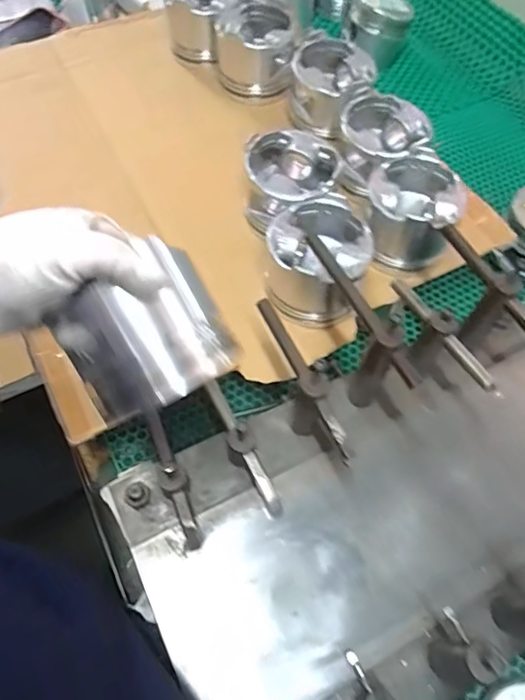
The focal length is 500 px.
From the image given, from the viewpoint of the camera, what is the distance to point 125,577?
49.4 centimetres

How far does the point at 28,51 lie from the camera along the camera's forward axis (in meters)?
0.747

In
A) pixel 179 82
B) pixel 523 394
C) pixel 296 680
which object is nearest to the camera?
pixel 296 680

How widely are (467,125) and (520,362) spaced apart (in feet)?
1.924

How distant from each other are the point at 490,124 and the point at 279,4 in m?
0.437

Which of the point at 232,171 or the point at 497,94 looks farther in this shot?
the point at 497,94

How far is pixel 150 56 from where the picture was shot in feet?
2.519

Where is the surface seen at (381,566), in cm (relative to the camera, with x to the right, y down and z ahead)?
(9.1, 16.5, 38.1)

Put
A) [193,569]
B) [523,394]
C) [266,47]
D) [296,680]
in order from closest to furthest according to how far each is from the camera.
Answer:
1. [296,680]
2. [193,569]
3. [523,394]
4. [266,47]

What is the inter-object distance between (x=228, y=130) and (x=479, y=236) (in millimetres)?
374

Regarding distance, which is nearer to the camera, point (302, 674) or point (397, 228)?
point (302, 674)

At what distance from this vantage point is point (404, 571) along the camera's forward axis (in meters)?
0.383

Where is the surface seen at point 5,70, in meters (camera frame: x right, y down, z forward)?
(-0.378, -0.411, 0.737)

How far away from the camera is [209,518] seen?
39.9 cm

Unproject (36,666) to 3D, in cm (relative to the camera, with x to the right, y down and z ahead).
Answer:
(-9.7, 13.7, 21.6)

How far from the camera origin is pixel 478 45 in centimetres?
90.0

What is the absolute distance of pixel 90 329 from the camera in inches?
11.53

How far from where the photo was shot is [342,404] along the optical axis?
0.464 m

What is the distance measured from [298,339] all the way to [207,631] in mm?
283

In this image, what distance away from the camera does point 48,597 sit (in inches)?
9.33

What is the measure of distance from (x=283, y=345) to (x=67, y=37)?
0.671 metres

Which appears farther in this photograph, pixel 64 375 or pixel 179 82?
pixel 179 82

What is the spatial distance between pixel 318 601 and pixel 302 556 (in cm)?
3.2
